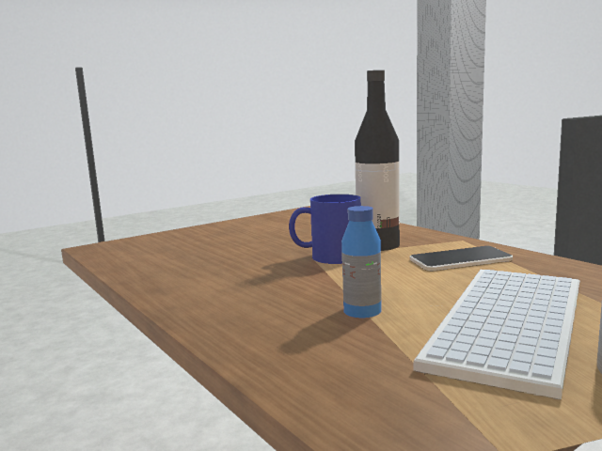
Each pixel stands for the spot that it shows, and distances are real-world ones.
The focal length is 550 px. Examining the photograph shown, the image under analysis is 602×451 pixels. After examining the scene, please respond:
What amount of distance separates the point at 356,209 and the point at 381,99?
0.329 m

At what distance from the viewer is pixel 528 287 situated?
2.216ft

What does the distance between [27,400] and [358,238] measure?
168.6cm

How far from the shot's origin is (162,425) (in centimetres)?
168.6

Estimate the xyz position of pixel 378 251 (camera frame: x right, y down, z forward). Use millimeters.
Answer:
(92, 31, 642)

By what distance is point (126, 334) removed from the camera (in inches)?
93.41

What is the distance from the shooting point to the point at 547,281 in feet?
2.267

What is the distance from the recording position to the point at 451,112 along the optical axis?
111.01 inches

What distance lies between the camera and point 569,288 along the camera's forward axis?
66.1 centimetres

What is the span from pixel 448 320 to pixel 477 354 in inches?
3.51

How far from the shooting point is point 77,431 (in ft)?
5.514

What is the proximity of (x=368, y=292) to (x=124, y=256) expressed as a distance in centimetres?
51.6

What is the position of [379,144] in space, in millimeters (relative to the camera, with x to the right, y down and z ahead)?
(130, -134, 892)

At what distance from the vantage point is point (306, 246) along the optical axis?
89.9 cm

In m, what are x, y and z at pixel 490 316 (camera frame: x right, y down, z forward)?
(0.209, 0.100, 0.592)

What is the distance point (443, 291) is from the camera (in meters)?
0.722
